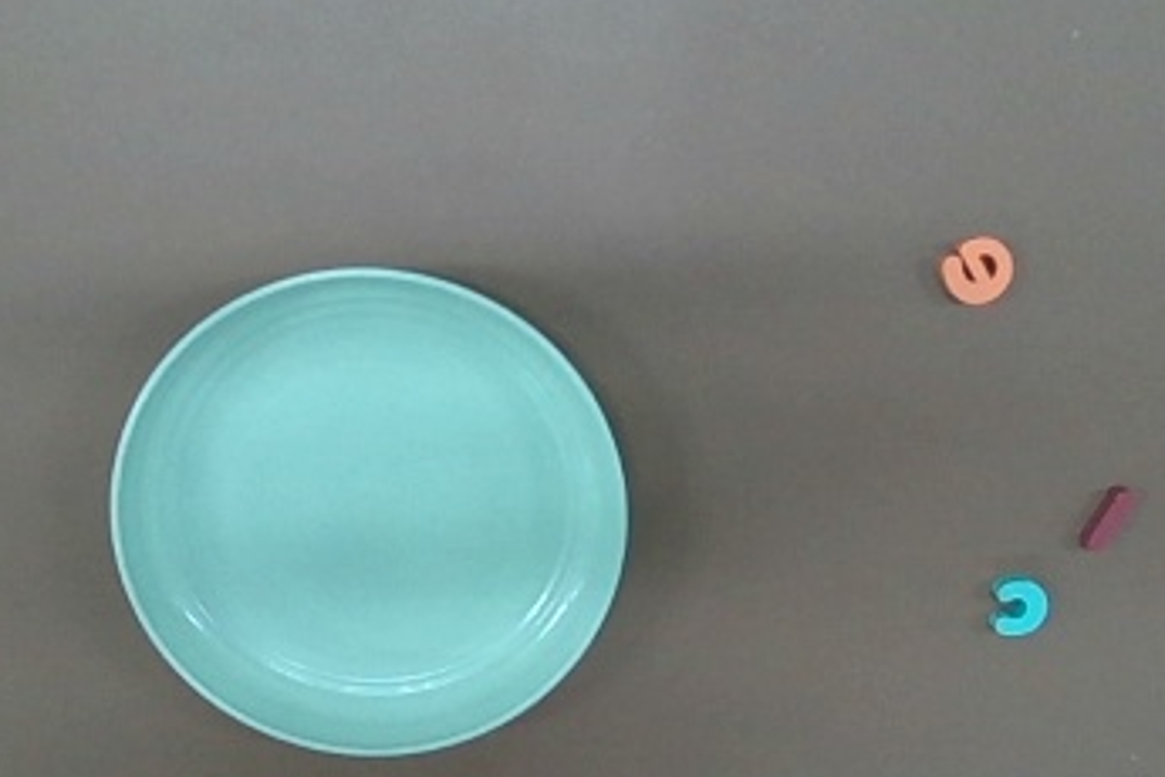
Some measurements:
1. will need to grip the green plate near <373, 508>, how wide is it
I need it in mm. No need to be exact. Number only.
197
2. What's the range from the camera to the green plate near <373, 508>, in mm? No need to be exact. Number only.
523
